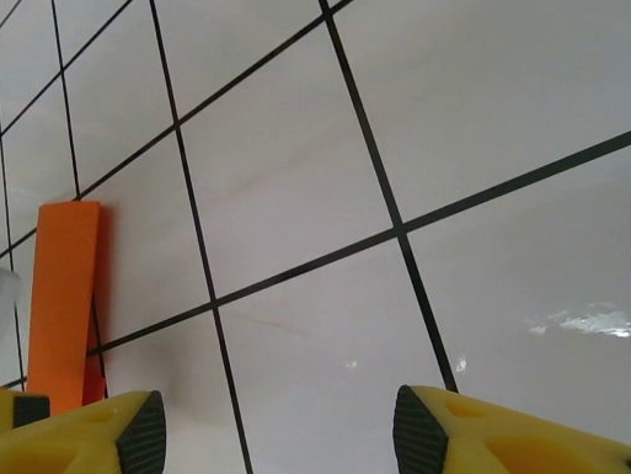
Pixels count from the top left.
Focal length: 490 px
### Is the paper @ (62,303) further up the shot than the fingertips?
yes

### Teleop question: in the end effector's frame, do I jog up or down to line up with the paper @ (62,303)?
down

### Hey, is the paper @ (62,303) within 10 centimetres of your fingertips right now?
no

